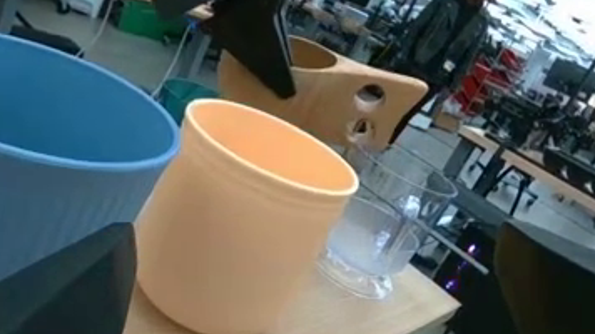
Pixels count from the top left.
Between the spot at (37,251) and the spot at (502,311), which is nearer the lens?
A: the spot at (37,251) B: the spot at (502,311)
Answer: A
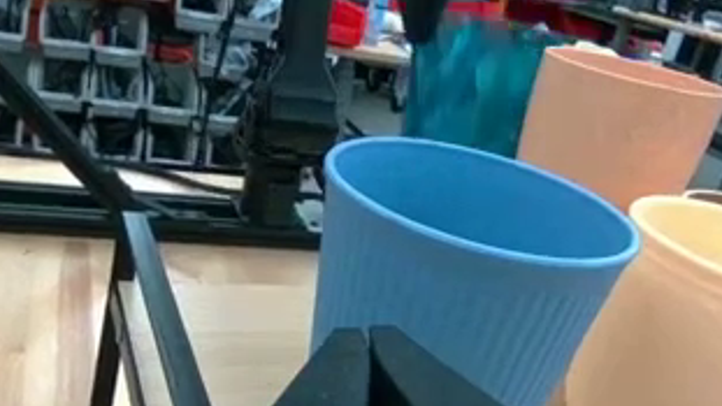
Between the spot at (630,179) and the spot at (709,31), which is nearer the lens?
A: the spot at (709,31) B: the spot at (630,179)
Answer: B
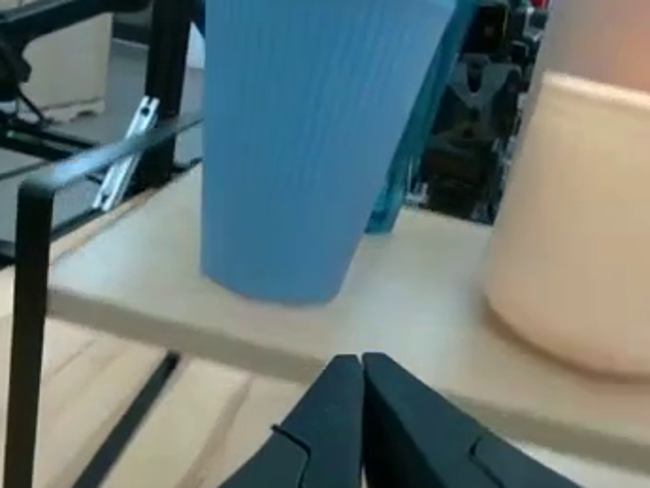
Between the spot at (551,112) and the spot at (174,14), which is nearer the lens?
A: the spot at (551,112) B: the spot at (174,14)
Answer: A
